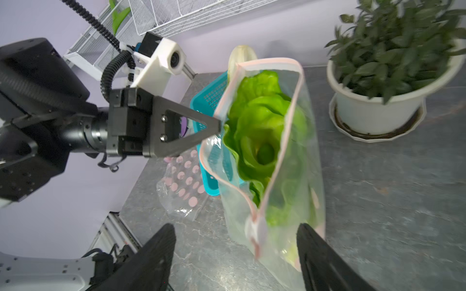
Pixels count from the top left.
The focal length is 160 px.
How much reach is still needed along the approach axis to get level with the round white plastic pot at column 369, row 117?
[A] 22.7 centimeters
[B] 37.5 centimeters
Answer: A
Tell me the sideways offset of the round white plastic pot relative to the end effector.
[A] 24.7 centimeters to the right
[B] 24.7 centimeters to the left
Answer: A
